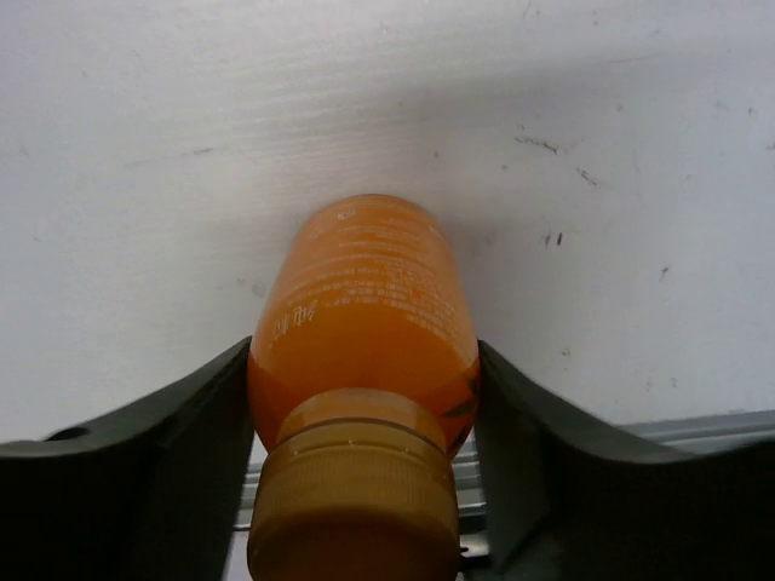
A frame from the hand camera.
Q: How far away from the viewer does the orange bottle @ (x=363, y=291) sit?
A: 11.3 cm.
